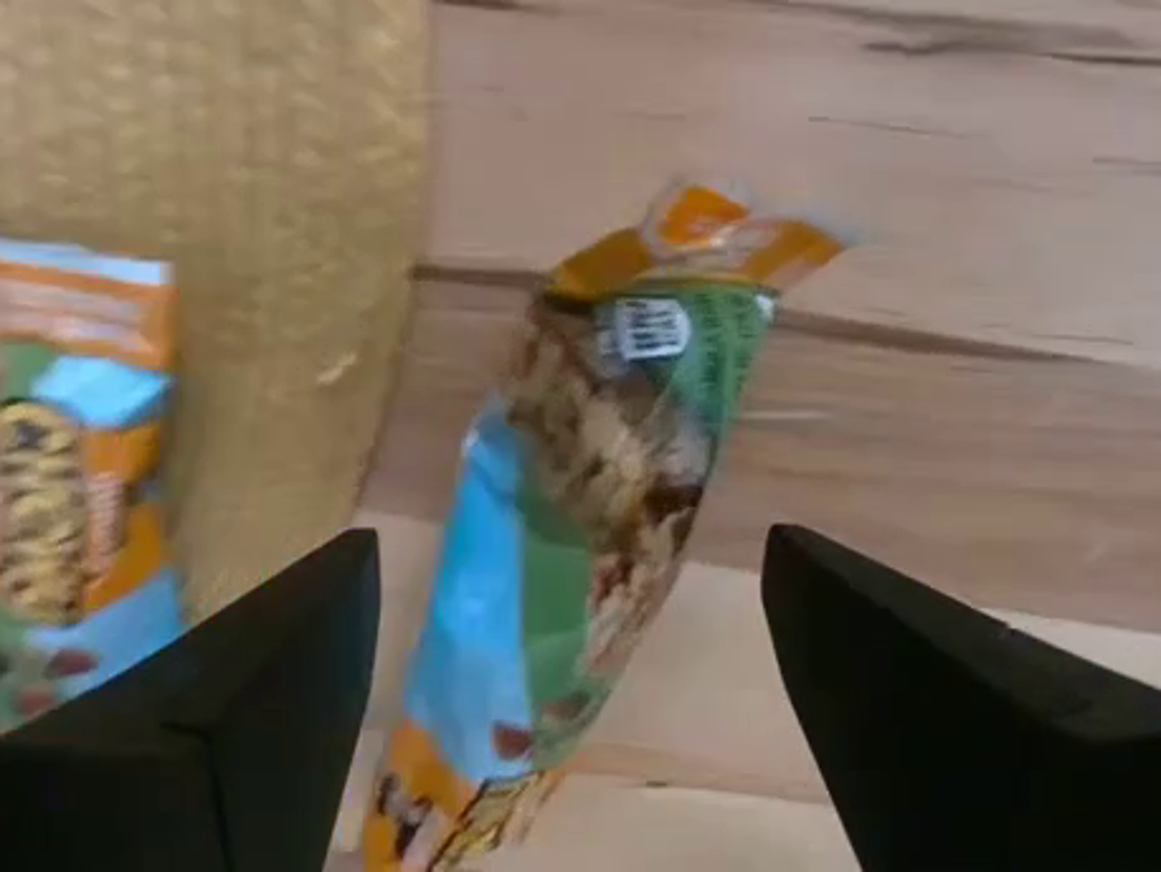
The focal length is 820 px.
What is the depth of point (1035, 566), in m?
0.13
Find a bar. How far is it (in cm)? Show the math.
Position in the image: (574, 508)
Edges: (457, 480), (673, 587)
Apparent span = √((673 - 457)² + (587 - 480)²) = 241 px
Actual span ≈ 3.2 cm
Distance = focal length · actual span / apparent span = 820 · 3.2 / 241 = 10.9 cm
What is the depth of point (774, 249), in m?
0.11
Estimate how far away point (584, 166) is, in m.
0.10
